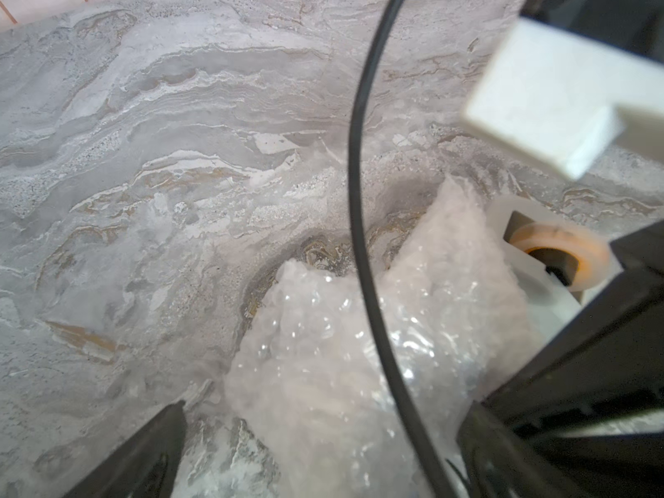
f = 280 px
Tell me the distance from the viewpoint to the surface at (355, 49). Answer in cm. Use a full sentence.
The range from the camera to the surface at (355, 49) is 27.4 centimeters.
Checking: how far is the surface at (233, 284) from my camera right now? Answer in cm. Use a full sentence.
Along the camera's viewing axis, the surface at (233, 284) is 18.8 centimeters out.
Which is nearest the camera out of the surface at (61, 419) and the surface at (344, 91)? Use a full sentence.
Checking the surface at (61, 419) against the surface at (344, 91), the one with less depth is the surface at (61, 419).
